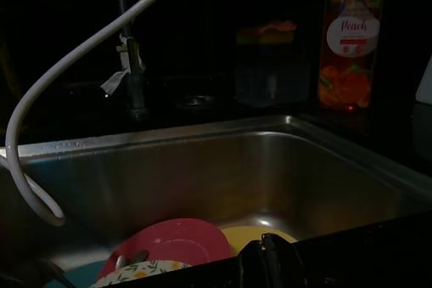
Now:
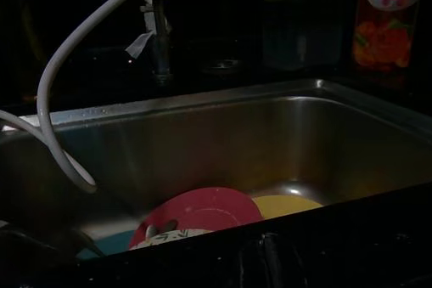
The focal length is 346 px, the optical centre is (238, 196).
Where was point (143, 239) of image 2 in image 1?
[113, 270]
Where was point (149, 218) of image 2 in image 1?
[120, 249]
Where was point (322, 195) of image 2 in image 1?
[291, 227]
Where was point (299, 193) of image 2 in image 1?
[269, 224]
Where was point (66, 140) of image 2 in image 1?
[38, 172]
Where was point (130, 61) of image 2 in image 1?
[106, 96]
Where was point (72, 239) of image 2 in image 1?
[40, 270]
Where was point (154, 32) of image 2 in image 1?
[129, 71]
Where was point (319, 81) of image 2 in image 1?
[288, 117]
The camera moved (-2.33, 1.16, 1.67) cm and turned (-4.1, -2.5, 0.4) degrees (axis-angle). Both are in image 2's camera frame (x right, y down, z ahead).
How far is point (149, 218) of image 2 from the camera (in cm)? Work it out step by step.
Match in image 1: (120, 249)
Lens distortion: small
Without the rotation = (120, 249) rotated by (4.1, 2.5, -0.4) degrees = (138, 224)
Disparity in x = 138 − 149 = -11 px
Pixels from centre = 138 − 238 = -100 px
Depth = (focal length × move right − pixels from centre × move ahead) ÷ disparity = (346 × (-2.33) − (-100) × 1.67) ÷ (-11) = (-806.18 − (-167)) ÷ (-11) = -639.18 ÷ (-11) = 58.1 cm
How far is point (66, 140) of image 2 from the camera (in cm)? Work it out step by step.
Match in image 1: (38, 172)
Lens distortion: small
Without the rotation = (38, 172) rotated by (4.1, 2.5, -0.4) degrees = (56, 149)
Disparity in x = 56 − 66 = -10 px
Pixels from centre = 56 − 238 = -182 px
Depth = (focal length × move right − pixels from centre × move ahead) ÷ disparity = (346 × (-2.33) − (-182) × 1.67) ÷ (-10) = (-806.18 − (-303.94)) ÷ (-10) = -502.24 ÷ (-10) = 50.2 cm
